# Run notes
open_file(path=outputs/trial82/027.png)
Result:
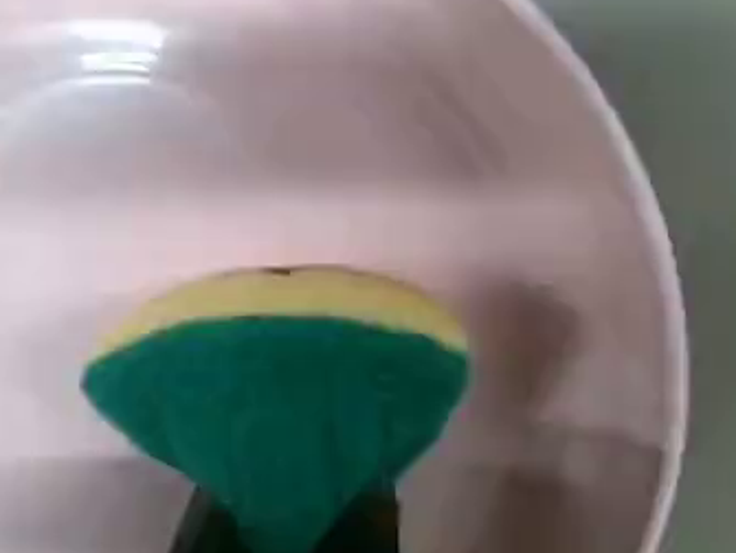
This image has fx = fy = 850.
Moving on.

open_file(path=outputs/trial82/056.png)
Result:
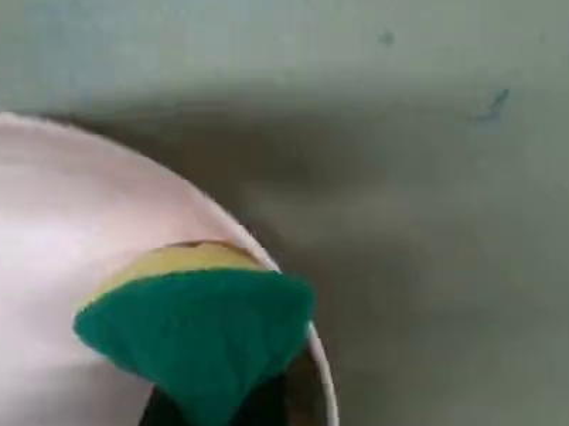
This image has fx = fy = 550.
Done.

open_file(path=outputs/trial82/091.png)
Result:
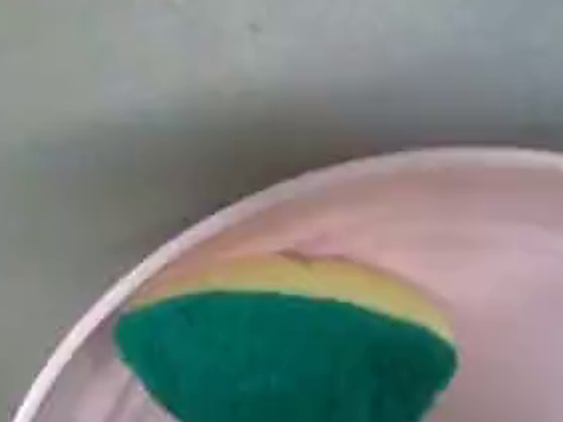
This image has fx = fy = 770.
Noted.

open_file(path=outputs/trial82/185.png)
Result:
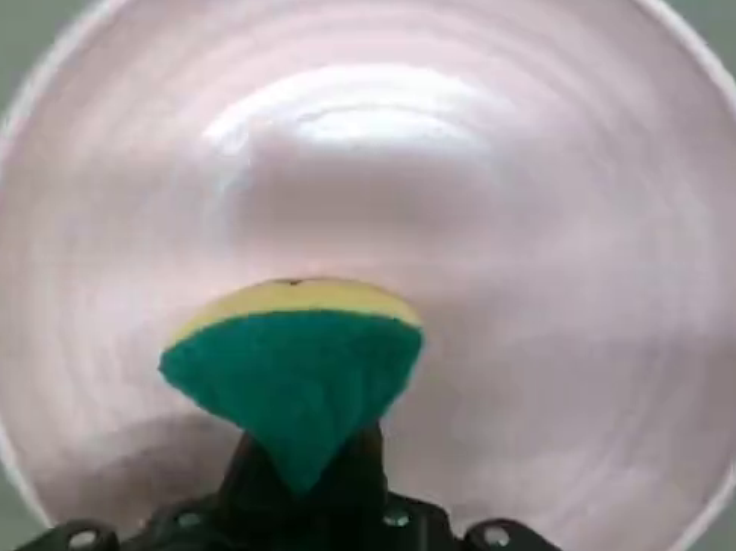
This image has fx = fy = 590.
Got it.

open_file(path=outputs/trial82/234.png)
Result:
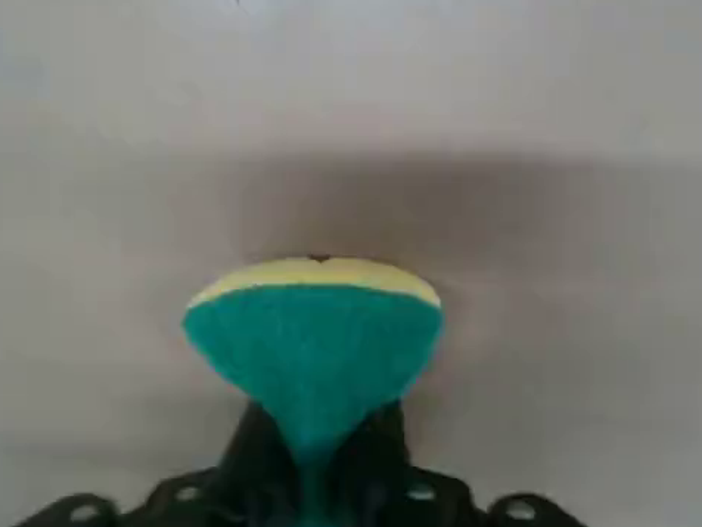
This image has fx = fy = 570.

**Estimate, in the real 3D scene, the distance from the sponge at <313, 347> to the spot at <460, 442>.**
The 3D distance between the sponge at <313, 347> and the spot at <460, 442> comes to 7.3 cm.

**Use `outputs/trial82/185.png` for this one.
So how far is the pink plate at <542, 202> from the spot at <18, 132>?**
The real-world distance between the pink plate at <542, 202> and the spot at <18, 132> is approximately 12.7 cm.

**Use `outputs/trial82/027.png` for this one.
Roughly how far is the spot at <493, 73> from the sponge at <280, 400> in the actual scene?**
The 3D distance between the spot at <493, 73> and the sponge at <280, 400> comes to 6.2 cm.

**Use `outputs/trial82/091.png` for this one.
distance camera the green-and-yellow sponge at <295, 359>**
Looking through the camera, the green-and-yellow sponge at <295, 359> is about 13.0 cm away.

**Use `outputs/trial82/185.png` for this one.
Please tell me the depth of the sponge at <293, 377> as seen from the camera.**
The sponge at <293, 377> lies at roughly 12.9 cm from the camera.

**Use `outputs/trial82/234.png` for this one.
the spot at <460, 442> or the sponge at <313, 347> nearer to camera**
Of the spot at <460, 442> and the sponge at <313, 347>, nearest the camera position is the sponge at <313, 347>.

